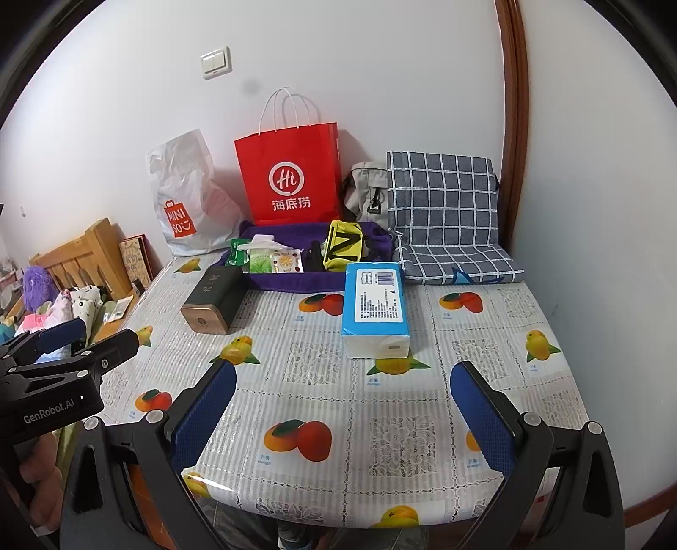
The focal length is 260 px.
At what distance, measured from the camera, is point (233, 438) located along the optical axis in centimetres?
27.0

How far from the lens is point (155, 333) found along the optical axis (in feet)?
1.367

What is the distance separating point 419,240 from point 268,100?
528 mm

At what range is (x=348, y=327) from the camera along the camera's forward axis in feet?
1.095

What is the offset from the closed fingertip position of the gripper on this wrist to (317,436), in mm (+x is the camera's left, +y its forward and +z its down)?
(33, 144, 139)

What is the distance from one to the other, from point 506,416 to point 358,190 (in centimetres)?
58.4

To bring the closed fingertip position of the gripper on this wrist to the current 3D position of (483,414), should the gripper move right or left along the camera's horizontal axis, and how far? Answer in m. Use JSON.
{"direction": "right", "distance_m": 0.049}

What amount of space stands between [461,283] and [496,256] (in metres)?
0.121

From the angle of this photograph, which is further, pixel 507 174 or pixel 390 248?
pixel 507 174

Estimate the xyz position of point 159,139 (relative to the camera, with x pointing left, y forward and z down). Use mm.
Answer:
(581, 568, -469)

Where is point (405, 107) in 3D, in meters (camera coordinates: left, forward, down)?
(-0.157, 0.535, -0.461)

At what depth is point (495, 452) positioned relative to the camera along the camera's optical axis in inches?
2.48

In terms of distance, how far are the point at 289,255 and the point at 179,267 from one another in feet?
1.087

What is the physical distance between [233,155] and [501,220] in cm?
80.8

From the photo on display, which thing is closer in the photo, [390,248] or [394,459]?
[394,459]

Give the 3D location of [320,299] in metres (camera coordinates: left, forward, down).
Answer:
(0.041, 0.463, 0.020)

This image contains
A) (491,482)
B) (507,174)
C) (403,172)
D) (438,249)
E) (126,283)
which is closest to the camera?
(491,482)

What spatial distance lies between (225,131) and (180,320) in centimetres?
51.9

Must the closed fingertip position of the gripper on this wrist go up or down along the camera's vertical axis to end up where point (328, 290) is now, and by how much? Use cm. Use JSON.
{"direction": "up", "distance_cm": 3.3}

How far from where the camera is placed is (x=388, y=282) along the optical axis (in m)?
0.394

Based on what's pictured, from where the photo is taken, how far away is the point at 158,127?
1.779 feet

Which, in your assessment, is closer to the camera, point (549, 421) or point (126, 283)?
point (549, 421)

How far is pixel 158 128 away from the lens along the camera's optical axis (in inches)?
21.42

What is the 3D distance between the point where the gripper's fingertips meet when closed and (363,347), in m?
0.217

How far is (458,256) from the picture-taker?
510 mm

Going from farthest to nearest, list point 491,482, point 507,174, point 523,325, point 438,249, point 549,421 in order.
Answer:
point 507,174 > point 438,249 > point 523,325 > point 549,421 > point 491,482

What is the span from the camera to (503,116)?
19.93 inches
